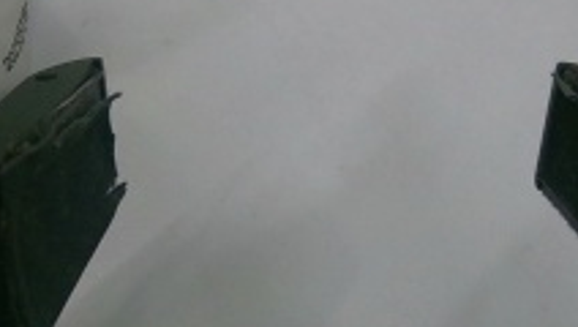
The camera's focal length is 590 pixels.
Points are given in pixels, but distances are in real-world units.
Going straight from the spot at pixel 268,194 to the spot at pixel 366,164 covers 2.5 centimetres.
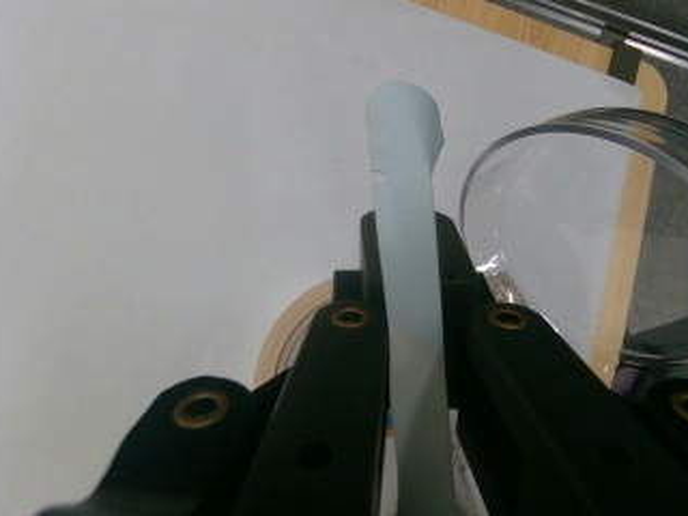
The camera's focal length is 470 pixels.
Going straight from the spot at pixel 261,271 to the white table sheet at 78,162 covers 11.6 centimetres.
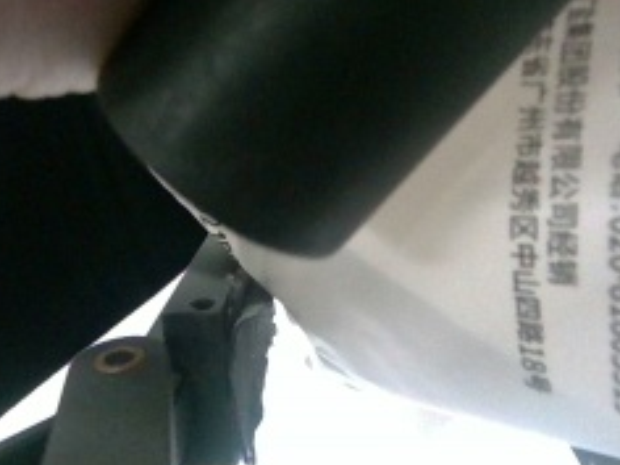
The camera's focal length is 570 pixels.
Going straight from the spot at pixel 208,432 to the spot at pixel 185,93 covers 5.0 centimetres.
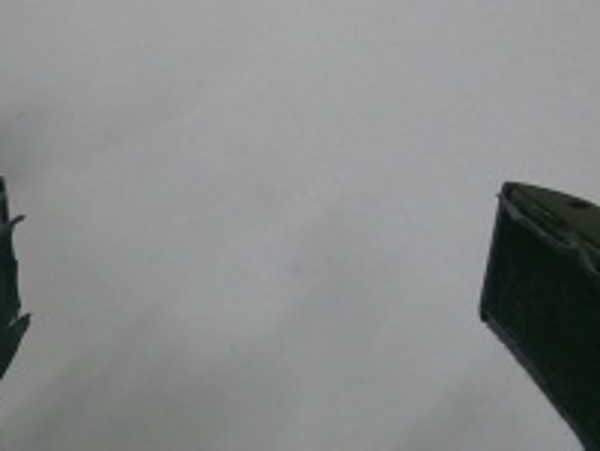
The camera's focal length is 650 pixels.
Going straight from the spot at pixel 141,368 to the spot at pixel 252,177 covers 5.6 centimetres.
